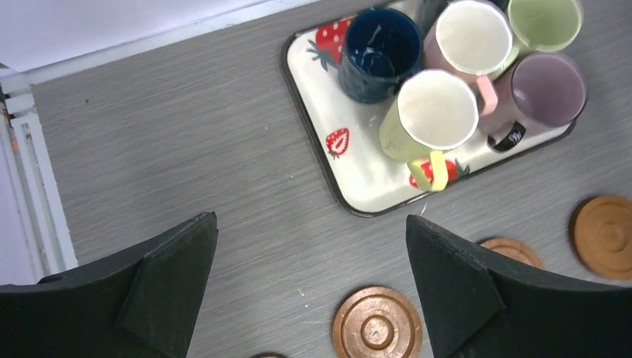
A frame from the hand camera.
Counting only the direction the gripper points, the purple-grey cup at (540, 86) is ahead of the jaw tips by 0.26 metres.
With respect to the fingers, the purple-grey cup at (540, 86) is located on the right.
